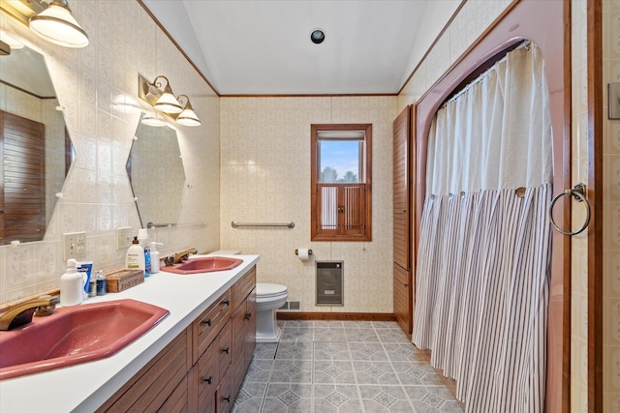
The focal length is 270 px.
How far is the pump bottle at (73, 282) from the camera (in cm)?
98.9
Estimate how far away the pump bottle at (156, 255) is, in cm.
153.7
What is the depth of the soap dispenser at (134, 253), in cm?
138.5
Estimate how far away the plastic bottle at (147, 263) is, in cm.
148.0
